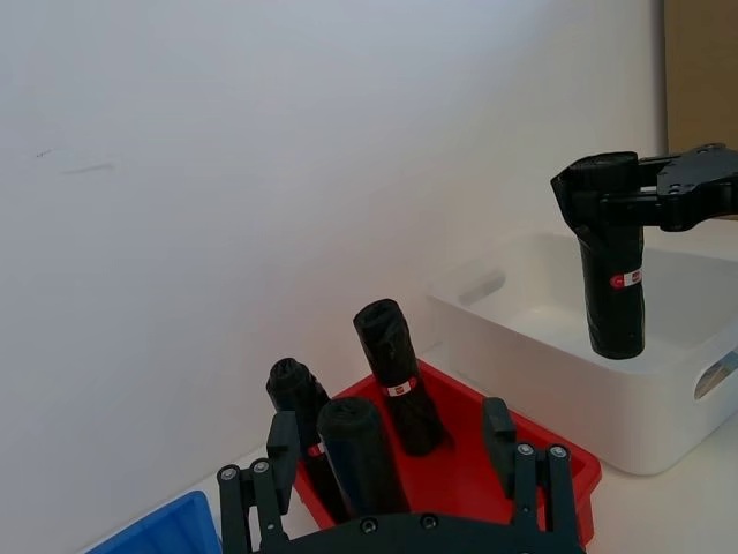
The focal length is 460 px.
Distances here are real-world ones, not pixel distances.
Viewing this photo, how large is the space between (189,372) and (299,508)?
0.182 metres

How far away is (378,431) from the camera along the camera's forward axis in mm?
282

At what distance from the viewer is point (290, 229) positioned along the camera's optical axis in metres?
0.517

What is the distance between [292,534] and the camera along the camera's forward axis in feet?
1.384

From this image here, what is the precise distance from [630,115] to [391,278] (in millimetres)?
525

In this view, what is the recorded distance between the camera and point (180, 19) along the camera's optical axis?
42.9cm

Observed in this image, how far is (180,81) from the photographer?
43.8cm

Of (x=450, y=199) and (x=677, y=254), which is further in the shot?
(x=450, y=199)

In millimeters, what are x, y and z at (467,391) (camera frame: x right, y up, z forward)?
(90, -113, 422)

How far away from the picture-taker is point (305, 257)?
53.2 centimetres

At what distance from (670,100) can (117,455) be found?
3.152 ft

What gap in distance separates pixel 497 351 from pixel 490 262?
184 mm

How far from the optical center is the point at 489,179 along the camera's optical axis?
64.3 centimetres

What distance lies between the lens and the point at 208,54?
1.461ft

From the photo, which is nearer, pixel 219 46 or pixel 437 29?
pixel 219 46

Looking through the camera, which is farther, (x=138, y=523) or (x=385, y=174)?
(x=385, y=174)

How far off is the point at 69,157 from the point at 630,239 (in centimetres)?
47.1

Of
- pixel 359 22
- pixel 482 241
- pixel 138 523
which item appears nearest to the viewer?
pixel 138 523

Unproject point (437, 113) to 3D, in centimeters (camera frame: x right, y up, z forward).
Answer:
(8.5, 20.1, 58.2)

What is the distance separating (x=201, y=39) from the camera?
44.0 centimetres

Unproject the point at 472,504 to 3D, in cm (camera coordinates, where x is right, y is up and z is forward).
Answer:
(8.7, -20.2, 39.0)

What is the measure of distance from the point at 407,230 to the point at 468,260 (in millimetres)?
115

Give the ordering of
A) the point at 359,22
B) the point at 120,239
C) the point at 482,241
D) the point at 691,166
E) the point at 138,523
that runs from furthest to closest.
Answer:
the point at 482,241
the point at 359,22
the point at 120,239
the point at 138,523
the point at 691,166
